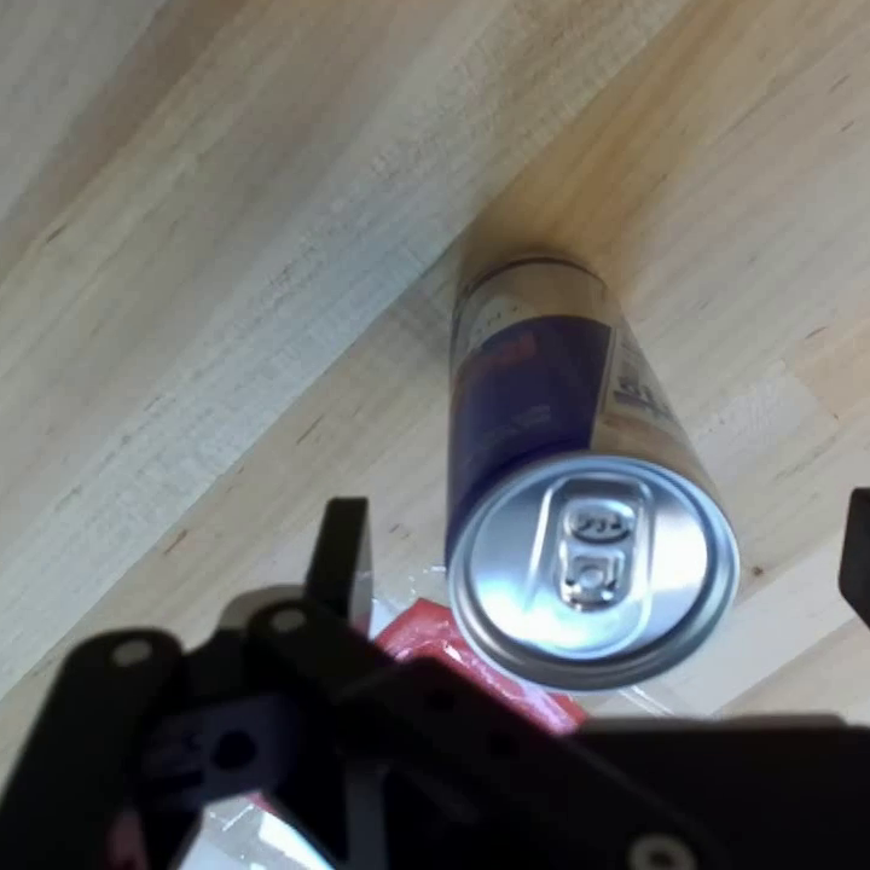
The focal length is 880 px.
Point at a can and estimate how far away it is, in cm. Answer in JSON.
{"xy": [591, 551], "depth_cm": 15.6}
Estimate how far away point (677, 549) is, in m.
0.156
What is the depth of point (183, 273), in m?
0.272
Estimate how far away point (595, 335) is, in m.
0.199
